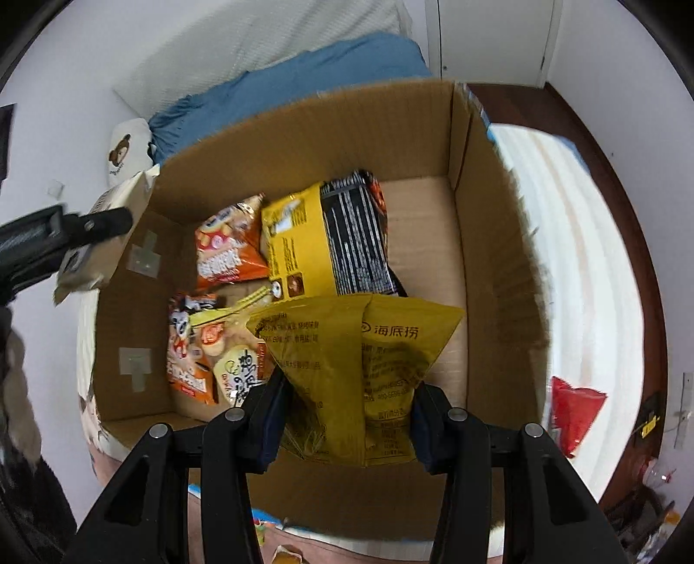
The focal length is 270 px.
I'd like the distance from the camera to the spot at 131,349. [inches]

8.4in from the camera.

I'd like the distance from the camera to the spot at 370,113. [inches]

6.2in from the camera.

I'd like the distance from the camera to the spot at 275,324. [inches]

3.7in from the camera.

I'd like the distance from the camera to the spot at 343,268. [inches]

7.6in from the camera.

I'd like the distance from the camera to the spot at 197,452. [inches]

2.4in from the camera.

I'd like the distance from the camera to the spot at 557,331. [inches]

6.4in from the camera.

